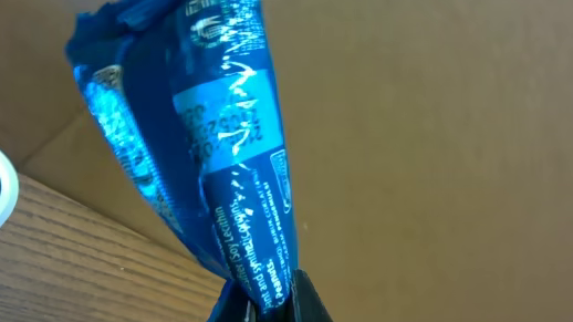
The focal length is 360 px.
Does the camera see the spot at pixel [323, 229] at a greater distance than the spot at pixel [521, 91]? (yes/no)
Answer: yes
How far would I have to move to get from the spot at pixel [488, 240] to the spot at pixel [553, 263] in a straight line?
Answer: 0.110 m
Taking depth into account, what's the distance between the spot at pixel [68, 288] and the spot at pixel [543, 206]?
Answer: 0.404 m
What's the distance to the spot at pixel [68, 288] from the camera position?
Answer: 0.236 m
What's the distance between the spot at pixel [323, 229] and the spot at pixel [539, 250]?
Answer: 0.249 m
Which of the spot at pixel [543, 206] and the spot at pixel [553, 263] is at the front, depth-wise?
Answer: the spot at pixel [543, 206]
From this vantage point, how far off is the spot at pixel [539, 250]?
Answer: 0.401 m
How much distance separates the camera from the spot at pixel [488, 240]?
Answer: 0.381 m
